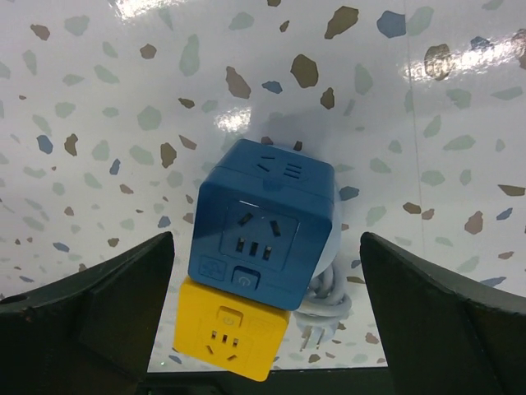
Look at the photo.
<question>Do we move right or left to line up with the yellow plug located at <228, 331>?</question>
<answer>left</answer>
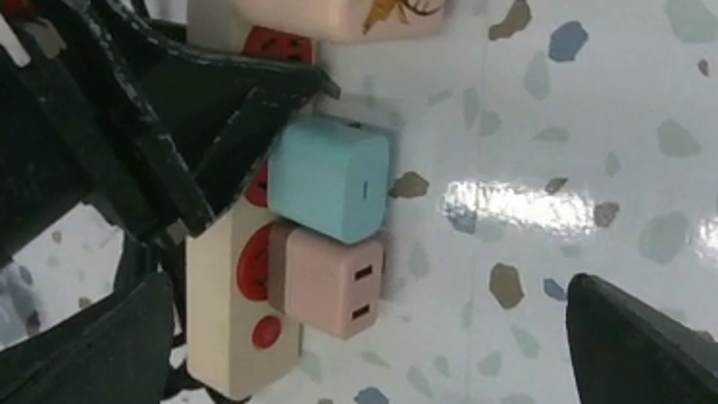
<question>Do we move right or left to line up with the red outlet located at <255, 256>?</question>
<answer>left</answer>
